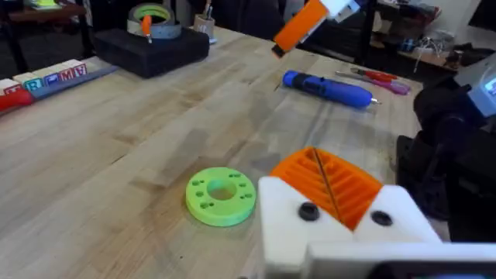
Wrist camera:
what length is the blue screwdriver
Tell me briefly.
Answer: The overall length of the blue screwdriver works out to 0.209 m.
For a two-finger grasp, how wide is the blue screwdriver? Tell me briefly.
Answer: Width-wise, the blue screwdriver comes in at 0.046 m.
